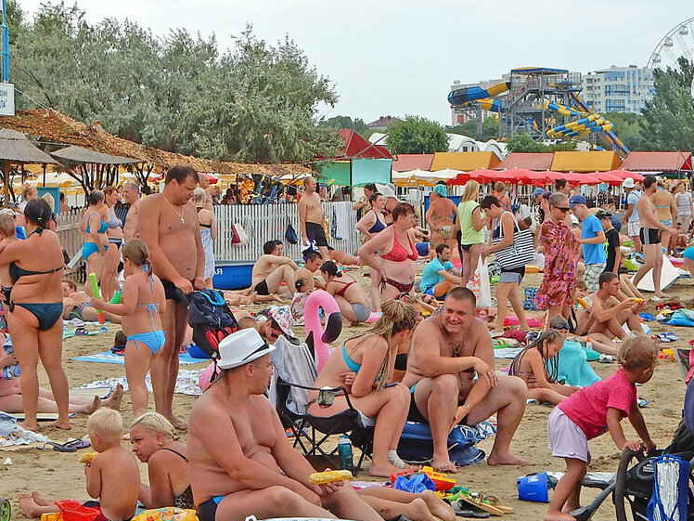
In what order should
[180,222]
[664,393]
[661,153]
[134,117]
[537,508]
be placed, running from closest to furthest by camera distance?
[537,508] < [180,222] < [664,393] < [134,117] < [661,153]

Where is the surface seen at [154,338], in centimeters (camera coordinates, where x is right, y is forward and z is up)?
(-134, 783, -54)

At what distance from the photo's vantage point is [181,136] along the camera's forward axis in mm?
29049

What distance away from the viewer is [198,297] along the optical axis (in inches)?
304

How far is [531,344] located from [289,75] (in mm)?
23477

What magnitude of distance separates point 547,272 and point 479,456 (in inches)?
185

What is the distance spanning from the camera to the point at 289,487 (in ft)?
16.8

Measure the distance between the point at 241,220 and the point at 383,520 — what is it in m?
15.7

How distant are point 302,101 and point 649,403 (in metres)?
23.6

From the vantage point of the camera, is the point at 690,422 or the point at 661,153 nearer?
the point at 690,422

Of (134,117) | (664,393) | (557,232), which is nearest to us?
(664,393)

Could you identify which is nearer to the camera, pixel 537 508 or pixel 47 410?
pixel 537 508

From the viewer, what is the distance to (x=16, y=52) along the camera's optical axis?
31012mm

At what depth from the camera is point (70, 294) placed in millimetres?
13925

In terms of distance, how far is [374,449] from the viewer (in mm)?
6619

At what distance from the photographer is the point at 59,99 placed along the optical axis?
29.7 m

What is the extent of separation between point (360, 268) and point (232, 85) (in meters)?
9.34

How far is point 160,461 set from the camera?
5778mm

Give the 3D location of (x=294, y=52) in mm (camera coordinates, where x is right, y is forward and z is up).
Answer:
(-1516, 32409, 6007)

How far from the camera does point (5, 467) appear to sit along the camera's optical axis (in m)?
6.85

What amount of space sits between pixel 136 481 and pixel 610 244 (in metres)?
9.47

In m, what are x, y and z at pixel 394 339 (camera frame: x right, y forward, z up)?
(0.29, 6.77, -0.47)
